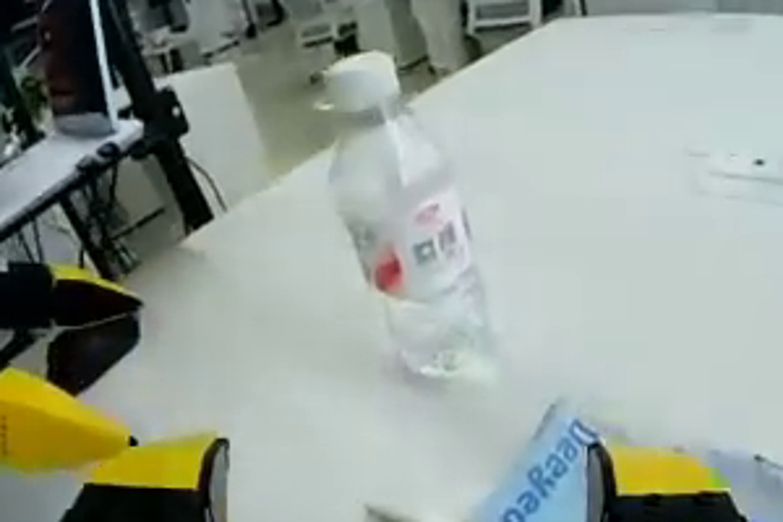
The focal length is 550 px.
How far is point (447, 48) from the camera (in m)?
3.520
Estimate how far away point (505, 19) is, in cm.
286.8
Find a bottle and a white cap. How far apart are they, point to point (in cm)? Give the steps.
Bottle: pixel (390, 170), depth ≈ 24.8 cm
White cap: pixel (361, 84), depth ≈ 23.9 cm
Gap in the image plane ≈ 4.0 cm
Depth gap = 24.8 - 23.9 = 0.9 cm
Straight-line distance = √(gap in the image plane² + depth gap²) = √(4.0² + 0.9²) = 4.1 cm
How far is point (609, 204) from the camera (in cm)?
40.9
